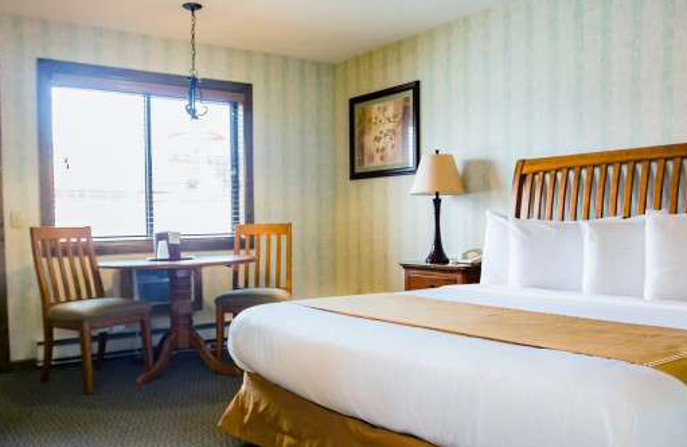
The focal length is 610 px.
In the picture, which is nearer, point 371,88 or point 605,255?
point 605,255

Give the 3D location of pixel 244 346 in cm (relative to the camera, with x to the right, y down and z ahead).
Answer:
(-42, 53, 260)

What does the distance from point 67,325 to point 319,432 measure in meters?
2.21

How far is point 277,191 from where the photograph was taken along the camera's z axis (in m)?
5.42

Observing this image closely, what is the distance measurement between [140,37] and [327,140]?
5.95ft

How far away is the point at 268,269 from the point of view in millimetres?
4782

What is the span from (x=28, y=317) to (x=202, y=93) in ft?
6.98

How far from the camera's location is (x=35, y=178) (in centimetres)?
439

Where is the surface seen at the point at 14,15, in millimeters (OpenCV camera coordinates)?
(-2275, -1436, 4337)

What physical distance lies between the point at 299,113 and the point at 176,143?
1.16 m

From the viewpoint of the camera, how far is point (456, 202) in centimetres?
450

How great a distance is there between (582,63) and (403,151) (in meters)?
1.68

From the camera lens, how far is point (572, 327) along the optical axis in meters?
2.03

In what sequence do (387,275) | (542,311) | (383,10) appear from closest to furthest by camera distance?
(542,311)
(383,10)
(387,275)

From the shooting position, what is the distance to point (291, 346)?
2.30 m

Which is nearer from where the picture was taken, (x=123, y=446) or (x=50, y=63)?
(x=123, y=446)

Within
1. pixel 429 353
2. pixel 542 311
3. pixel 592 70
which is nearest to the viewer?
pixel 429 353

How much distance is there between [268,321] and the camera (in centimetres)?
251

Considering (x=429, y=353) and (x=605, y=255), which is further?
(x=605, y=255)

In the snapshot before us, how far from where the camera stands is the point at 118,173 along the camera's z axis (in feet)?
15.5

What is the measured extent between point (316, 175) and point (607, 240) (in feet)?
10.3

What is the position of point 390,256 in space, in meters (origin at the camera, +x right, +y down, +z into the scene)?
(0.40, 0.28, 5.09)

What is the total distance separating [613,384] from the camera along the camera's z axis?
1361 mm
